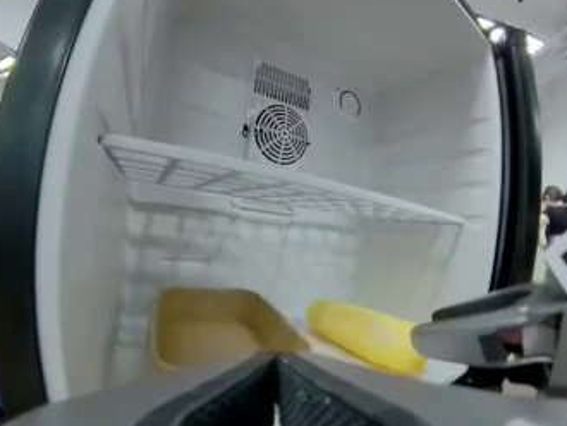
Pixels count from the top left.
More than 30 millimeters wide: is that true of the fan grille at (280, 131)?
yes
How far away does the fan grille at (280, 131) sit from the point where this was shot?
33.7 centimeters
